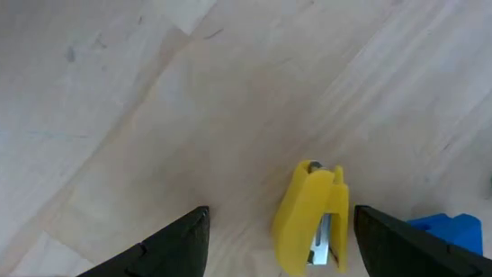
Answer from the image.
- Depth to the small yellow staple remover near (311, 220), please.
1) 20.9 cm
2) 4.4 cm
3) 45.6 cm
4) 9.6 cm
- 4
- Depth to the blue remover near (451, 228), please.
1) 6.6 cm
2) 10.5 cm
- 2
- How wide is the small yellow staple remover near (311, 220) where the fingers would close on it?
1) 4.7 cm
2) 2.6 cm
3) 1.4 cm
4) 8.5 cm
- 2
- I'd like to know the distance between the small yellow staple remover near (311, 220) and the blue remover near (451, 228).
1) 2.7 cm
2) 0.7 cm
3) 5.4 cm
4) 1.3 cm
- 3
